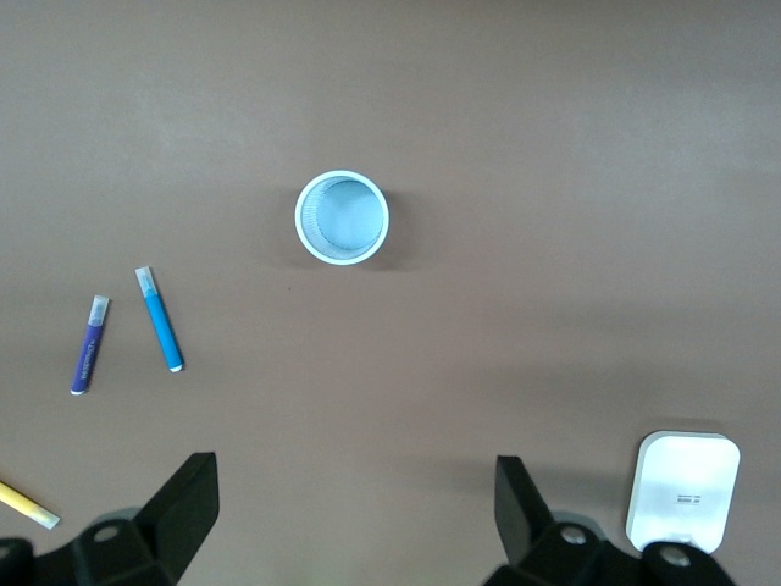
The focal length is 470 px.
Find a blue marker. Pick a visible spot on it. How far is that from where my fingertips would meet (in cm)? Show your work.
Where the fingertips would meet: pixel (362, 466), depth ≈ 16.4 cm
Blue marker: pixel (159, 316), depth ≈ 56.5 cm
Forward = object depth - fingertip depth = 56.5 - 16.4 = 40.1 cm
Right of the fingertips ≈ -27.0 cm
Down from the fingertips ≈ -3.3 cm
Distance = sqrt(forward^2 + right^2 + down^2) = sqrt(40.1^2 + (-27.0)^2 + (-3.3)^2) = 48.5 cm
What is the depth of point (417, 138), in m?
0.529
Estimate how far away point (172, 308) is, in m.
0.571
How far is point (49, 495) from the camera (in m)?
0.621
